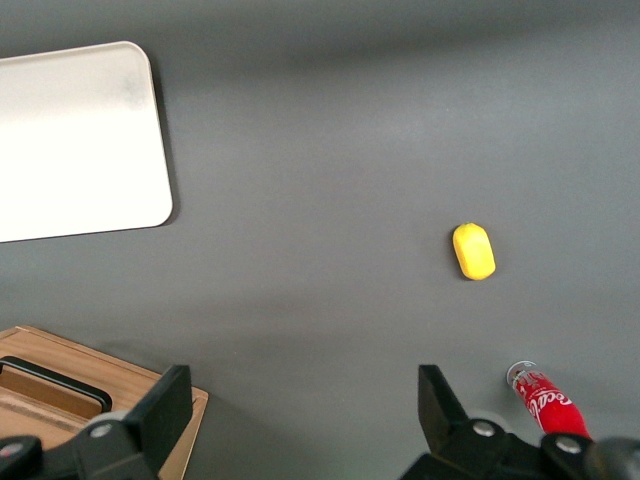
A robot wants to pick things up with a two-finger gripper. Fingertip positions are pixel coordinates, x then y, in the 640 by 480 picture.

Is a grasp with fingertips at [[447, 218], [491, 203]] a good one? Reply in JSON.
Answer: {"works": false, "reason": "misses"}

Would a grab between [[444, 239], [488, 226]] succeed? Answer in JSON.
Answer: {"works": true}

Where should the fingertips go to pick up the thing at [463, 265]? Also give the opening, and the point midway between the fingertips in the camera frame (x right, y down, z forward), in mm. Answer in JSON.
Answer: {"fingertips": [[447, 255], [493, 246]], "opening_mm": 65, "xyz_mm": [204, 15, 539]}

